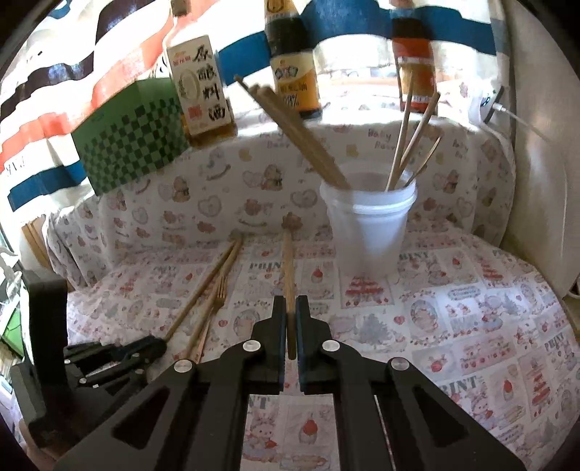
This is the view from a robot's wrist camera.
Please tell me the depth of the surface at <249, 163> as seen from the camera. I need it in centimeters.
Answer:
around 26.3 cm
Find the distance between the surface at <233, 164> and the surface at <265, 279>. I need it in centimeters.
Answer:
around 15.0 cm
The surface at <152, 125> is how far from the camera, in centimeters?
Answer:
around 21.3 cm
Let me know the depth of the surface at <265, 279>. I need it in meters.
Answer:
around 0.258 m
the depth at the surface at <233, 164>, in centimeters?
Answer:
around 26.5 cm
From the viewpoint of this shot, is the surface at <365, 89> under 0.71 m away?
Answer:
yes
